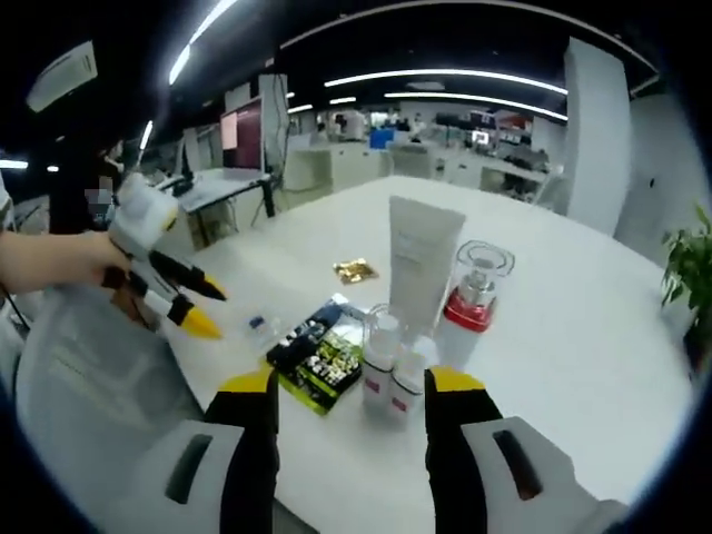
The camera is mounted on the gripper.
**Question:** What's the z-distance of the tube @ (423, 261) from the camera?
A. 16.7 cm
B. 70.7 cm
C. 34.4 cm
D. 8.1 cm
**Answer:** A

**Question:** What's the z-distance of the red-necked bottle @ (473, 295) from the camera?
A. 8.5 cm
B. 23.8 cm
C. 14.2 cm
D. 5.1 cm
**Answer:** C

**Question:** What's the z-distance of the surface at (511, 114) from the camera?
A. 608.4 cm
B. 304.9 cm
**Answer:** B

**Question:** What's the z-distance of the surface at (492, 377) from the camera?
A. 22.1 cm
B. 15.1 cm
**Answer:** A

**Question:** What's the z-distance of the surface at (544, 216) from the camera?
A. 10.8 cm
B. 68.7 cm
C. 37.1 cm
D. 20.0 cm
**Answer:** B

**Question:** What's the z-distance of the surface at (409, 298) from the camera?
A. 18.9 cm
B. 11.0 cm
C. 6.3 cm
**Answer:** A

